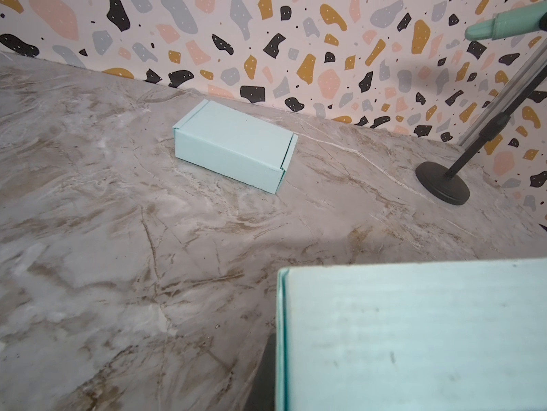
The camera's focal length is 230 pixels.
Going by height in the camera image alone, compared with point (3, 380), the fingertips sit higher.
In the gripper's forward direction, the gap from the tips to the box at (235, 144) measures 25.9 centimeters.
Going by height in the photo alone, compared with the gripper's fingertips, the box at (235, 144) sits higher.
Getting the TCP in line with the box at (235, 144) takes 6.6 centimeters to the left and 2.8 centimeters up.
